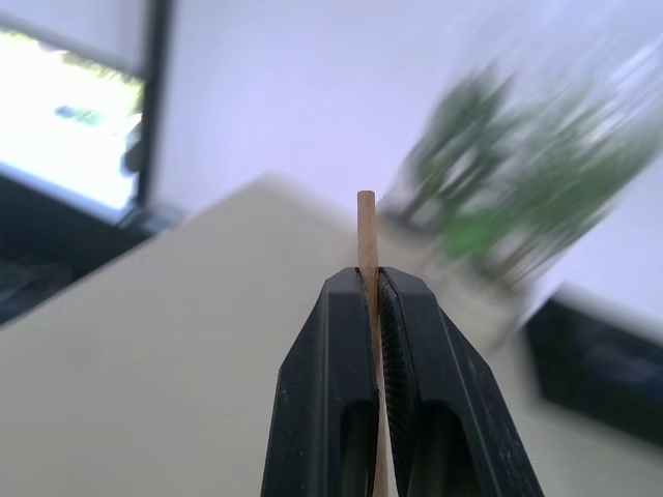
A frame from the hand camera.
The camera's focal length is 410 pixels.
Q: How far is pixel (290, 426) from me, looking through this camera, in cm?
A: 5.8 cm
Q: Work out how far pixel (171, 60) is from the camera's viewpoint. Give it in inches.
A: 31.1 in
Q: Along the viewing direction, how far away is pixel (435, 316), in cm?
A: 7.2 cm
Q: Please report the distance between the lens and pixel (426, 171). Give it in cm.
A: 47.7 cm
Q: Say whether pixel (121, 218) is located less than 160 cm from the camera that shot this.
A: yes
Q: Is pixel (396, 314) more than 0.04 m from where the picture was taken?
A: yes
